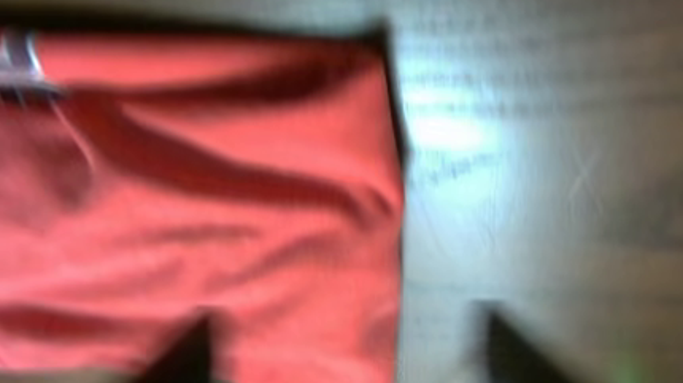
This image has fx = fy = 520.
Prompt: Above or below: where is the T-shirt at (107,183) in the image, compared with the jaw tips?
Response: above

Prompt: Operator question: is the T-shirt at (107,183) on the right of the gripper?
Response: no

